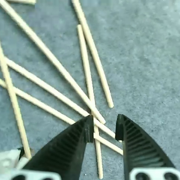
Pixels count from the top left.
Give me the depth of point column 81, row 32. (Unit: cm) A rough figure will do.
Approximately 17 centimetres
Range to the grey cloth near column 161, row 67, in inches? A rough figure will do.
Approximately 7 inches
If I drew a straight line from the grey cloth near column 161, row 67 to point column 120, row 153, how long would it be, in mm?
Approximately 116 millimetres
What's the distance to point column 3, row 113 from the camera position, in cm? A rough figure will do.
Approximately 19 centimetres
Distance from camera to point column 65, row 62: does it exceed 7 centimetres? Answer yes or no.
Yes
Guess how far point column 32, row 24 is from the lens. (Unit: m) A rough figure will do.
Approximately 0.17 metres
